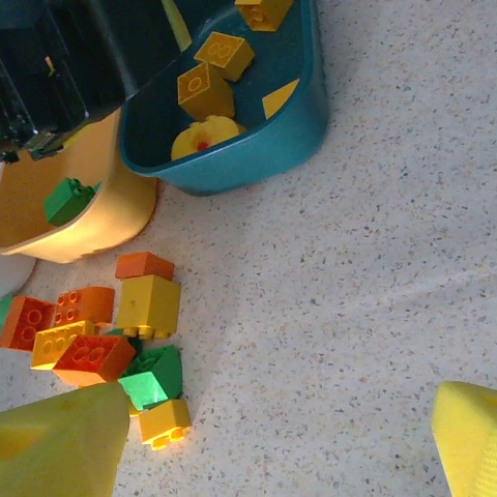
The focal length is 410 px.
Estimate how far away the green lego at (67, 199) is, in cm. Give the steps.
Actual size ≈ 4.8 cm
Opposite edges: (49, 223), (81, 183)
Size in pixels = sqrt((81 - 49)^2 + (223 - 183)^2) = 51 px
Distance = focal length * actual size / size in pixels = 410 * 4.8 / 51 = 38.6 cm
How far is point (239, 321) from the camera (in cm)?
28.6
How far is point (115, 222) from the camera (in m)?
0.33
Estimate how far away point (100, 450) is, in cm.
8.1
